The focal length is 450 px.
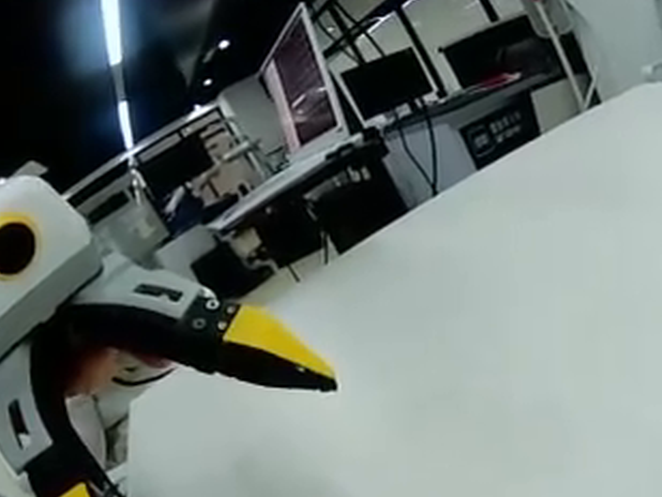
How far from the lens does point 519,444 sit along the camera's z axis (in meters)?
0.168

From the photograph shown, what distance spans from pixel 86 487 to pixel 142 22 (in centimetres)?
389.9

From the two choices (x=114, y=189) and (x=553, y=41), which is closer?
(x=553, y=41)

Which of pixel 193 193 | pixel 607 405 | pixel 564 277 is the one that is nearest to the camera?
pixel 607 405

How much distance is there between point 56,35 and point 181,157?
1.513 m

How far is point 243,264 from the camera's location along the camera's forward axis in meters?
3.892

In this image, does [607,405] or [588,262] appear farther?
[588,262]

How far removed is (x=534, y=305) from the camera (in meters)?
0.262

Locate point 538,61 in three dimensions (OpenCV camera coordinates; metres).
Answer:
(1.117, -1.090, 2.170)

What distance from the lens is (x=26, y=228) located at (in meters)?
0.159

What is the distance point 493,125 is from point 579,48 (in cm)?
82.3

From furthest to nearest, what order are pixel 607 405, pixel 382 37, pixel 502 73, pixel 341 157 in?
pixel 382 37 → pixel 502 73 → pixel 341 157 → pixel 607 405

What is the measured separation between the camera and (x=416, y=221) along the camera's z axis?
0.555 meters

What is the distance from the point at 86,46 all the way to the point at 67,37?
0.280 metres

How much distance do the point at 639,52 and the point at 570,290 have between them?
7.788 ft

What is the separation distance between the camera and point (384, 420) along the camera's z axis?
0.228 metres

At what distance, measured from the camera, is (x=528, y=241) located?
353 millimetres

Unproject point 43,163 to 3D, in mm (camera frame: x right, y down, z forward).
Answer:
(-3266, -1177, 4490)

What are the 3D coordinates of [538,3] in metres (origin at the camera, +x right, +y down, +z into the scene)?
(1.107, -1.410, 2.036)

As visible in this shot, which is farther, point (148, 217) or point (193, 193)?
point (148, 217)

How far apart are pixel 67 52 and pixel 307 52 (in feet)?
11.475

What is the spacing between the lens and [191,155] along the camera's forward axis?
3.499 m

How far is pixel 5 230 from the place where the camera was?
0.151 meters
